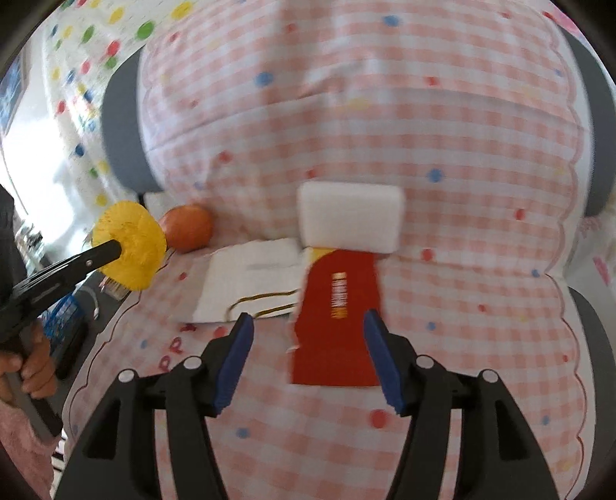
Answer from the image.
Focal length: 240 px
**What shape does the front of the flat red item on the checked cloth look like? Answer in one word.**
Rectangle

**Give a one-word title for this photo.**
Gingham

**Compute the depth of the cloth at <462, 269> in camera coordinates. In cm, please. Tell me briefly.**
About 22.7 cm.

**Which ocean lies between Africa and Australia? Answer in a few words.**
The Indian Ocean

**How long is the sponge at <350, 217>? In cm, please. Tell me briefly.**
Roughly 10.7 cm at its longest.

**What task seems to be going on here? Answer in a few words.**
Handling objects with grippers

